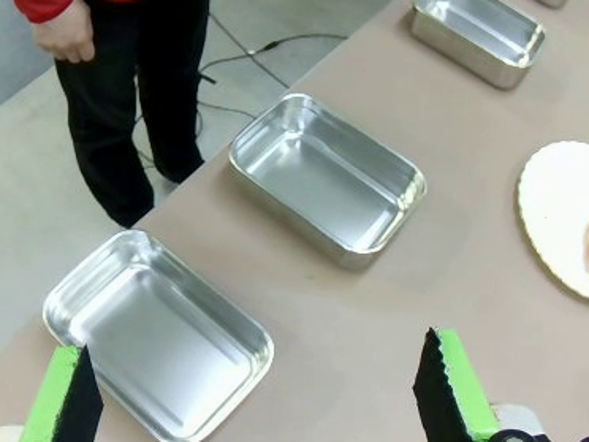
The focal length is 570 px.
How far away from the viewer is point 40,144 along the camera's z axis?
1.67 metres

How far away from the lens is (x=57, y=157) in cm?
165.5

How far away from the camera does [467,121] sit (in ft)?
2.30

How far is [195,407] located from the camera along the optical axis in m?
0.49

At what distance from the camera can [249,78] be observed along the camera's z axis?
1.90 m

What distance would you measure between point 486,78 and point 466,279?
0.985ft

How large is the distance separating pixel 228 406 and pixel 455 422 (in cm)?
37.2

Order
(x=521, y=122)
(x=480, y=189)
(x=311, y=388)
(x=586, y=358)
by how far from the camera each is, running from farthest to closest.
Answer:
(x=521, y=122)
(x=480, y=189)
(x=586, y=358)
(x=311, y=388)

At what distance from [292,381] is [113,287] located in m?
0.19

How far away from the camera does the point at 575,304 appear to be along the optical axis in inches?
23.08

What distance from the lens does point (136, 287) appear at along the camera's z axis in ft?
1.75

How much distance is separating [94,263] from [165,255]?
0.215ft

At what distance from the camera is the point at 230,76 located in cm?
188.9

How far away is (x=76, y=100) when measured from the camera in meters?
1.05

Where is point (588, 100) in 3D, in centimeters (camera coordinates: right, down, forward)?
(43.3, -16.9, 75.4)

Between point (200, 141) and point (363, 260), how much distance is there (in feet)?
4.18

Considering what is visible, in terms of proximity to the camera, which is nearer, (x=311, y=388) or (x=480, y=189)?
(x=311, y=388)

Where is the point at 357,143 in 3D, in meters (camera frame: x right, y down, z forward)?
(0.067, -0.082, 0.606)

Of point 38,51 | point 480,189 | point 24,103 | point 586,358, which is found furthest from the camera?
point 38,51

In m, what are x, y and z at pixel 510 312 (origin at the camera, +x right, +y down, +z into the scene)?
(0.229, 0.096, 0.573)

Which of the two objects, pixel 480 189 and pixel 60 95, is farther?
pixel 60 95

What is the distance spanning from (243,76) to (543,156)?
4.519ft
